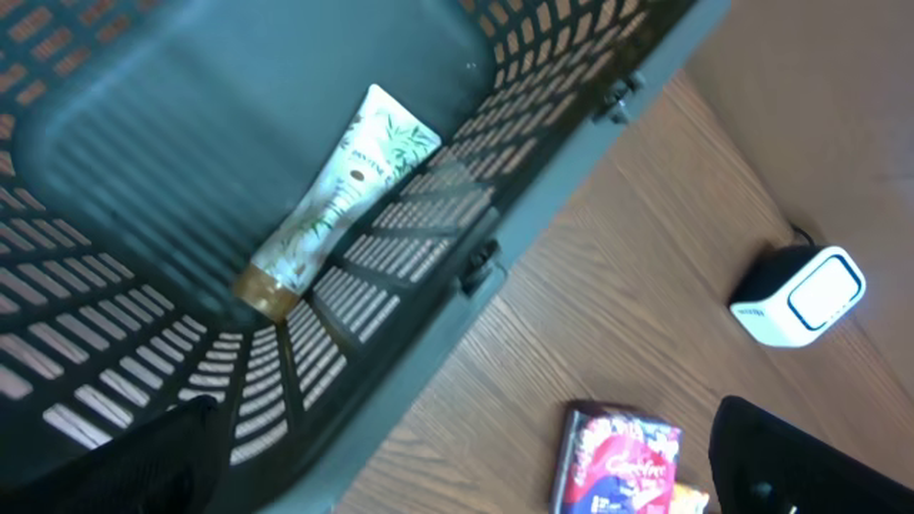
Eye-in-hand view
How distant is the shampoo tube at (x=389, y=142) from the gripper fingertips?
(A) 704 millimeters
(B) 331 millimeters
(C) 156 millimeters
(D) 1498 millimeters
=> B
The gripper tips — how far from the basket at (x=173, y=127)?
(A) 203 millimeters
(B) 58 millimeters
(C) 381 millimeters
(D) 109 millimeters
=> C
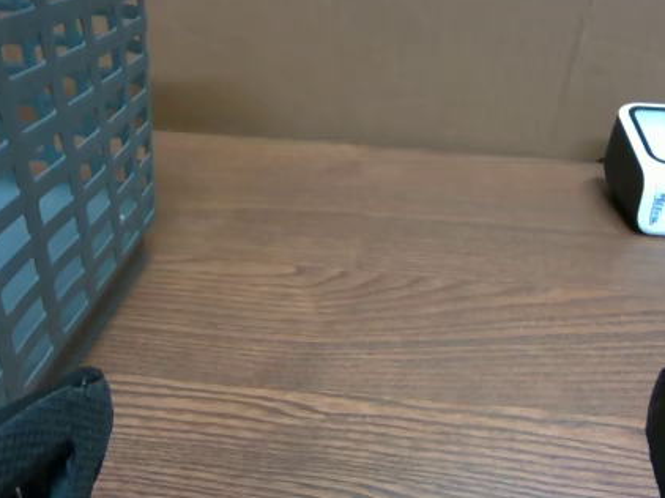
How distant is the basket at (x=10, y=189) from the gripper fingertips?
(A) 103 millimeters
(B) 190 millimeters
=> B
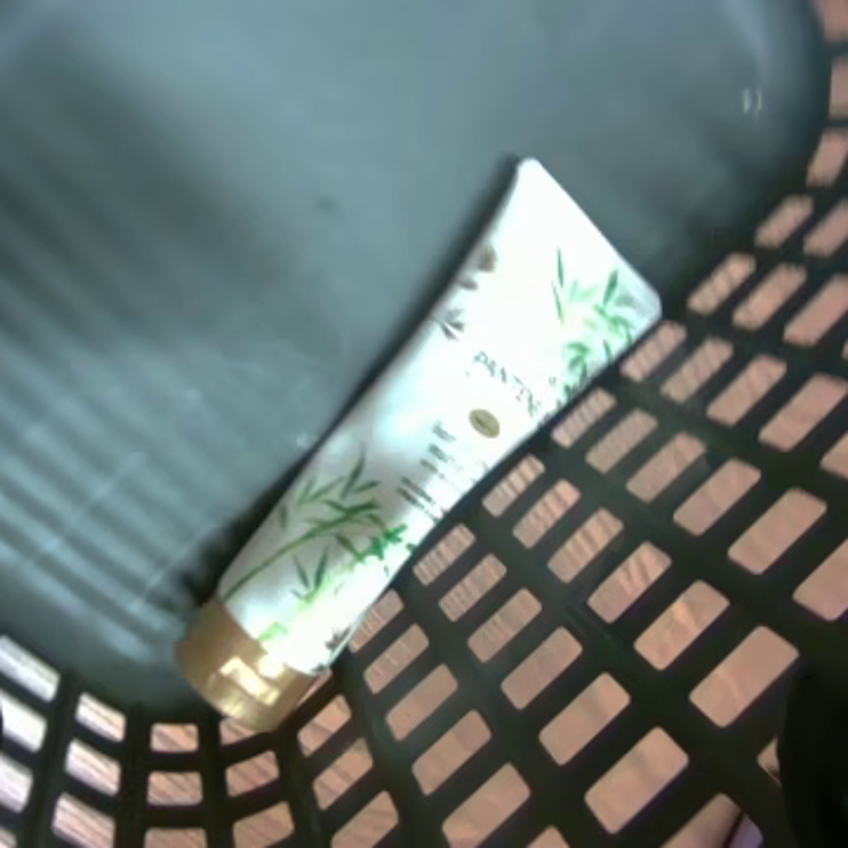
How distant is the shampoo tube at (x=547, y=307) from the gripper fingertips?
(A) 194 millimeters
(B) 97 millimeters
=> A
